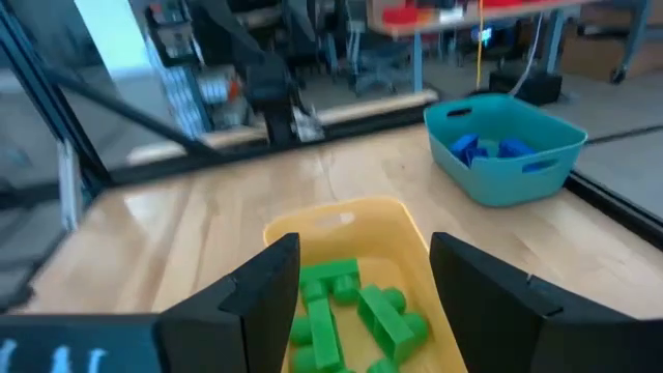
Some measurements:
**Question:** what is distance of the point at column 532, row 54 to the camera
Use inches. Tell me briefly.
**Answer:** 108.9 inches from the camera.

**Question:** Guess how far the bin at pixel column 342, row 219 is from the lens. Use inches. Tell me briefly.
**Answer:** The depth is 13.7 inches.

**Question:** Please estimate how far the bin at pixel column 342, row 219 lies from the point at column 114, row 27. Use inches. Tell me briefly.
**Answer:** ~160.1 inches

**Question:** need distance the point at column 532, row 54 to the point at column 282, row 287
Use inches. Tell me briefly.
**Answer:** 132.8 inches

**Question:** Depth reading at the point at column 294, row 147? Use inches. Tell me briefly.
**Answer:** 25.3 inches or so.

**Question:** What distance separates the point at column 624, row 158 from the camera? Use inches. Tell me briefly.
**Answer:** 72.1 inches from the camera.

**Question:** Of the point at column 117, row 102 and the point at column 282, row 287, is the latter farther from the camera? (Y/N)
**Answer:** N

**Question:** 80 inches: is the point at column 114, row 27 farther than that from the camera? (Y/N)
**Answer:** Y

